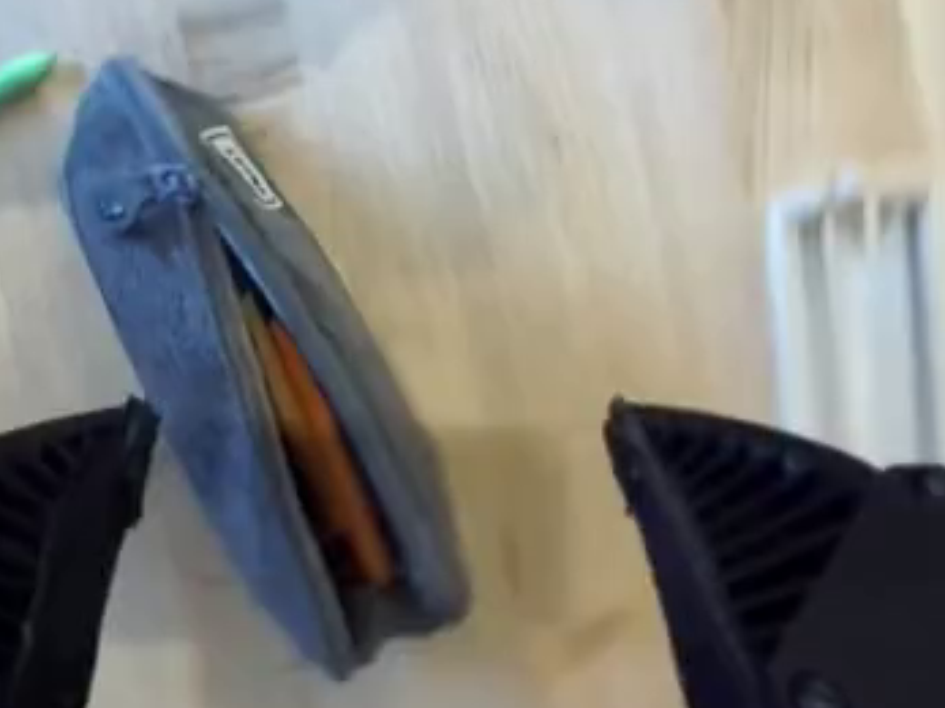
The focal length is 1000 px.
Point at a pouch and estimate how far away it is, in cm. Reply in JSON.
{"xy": [262, 415], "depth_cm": 33.5}
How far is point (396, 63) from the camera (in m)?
0.43
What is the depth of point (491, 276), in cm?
42.6
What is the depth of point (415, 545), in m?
0.34
